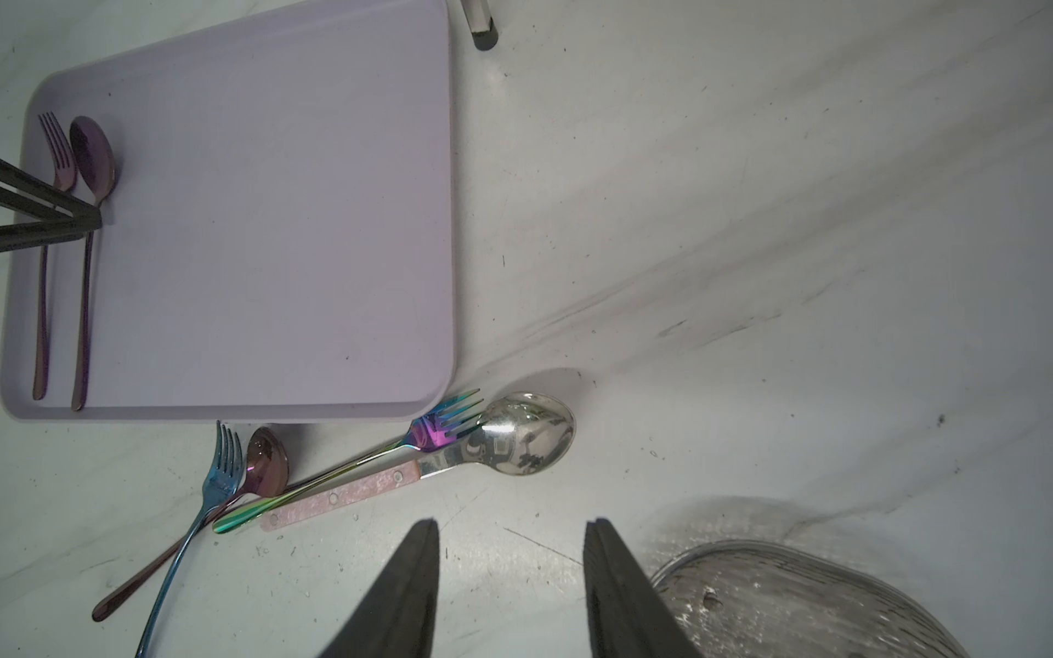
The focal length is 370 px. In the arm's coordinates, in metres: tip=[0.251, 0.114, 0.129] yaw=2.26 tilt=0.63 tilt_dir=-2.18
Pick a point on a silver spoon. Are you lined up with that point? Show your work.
Silver spoon: pixel (525, 432)
Spot straight below the gripper: (553, 465)
Offset right in the image: about -0.014 m
Offset up in the image: about 0.015 m
Image right, in the arm's axes = (cos(yaw), sin(yaw)) = (cos(2.26), sin(2.26)) = (-0.636, 0.772)
Image up, in the arm's axes = (-sin(yaw), cos(yaw)) = (-0.772, -0.636)
Move = offset right * image right + offset up * image up = -0.014 * (-0.636, 0.772) + 0.015 * (-0.772, -0.636) = (-0.003, -0.020) m
Goal = tip + move = (0.251, 0.114) + (-0.003, -0.020) = (0.248, 0.094) m
Length of the move = sqrt((-0.003)^2 + (-0.020)^2) = 0.02022 m
Lined up (within 0.02 m)? 0.02022 >= 0.02, so no
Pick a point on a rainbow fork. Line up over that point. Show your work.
Rainbow fork: pixel (432, 428)
Spot straight below the gripper: (553, 465)
Offset right in the image: about -0.072 m
Offset up in the image: about 0.013 m
Image right, in the arm's axes = (cos(yaw), sin(yaw)) = (cos(2.26), sin(2.26)) = (-0.636, 0.772)
Image up, in the arm's axes = (-sin(yaw), cos(yaw)) = (-0.772, -0.636)
Move = offset right * image right + offset up * image up = -0.072 * (-0.636, 0.772) + 0.013 * (-0.772, -0.636) = (0.036, -0.064) m
Goal = tip + move = (0.251, 0.114) + (0.036, -0.064) = (0.287, 0.050) m
Length of the move = sqrt(0.036^2 + (-0.064)^2) = 0.073 m
Lined up before moving (within 0.02 m)? 0.073 >= 0.02, so no
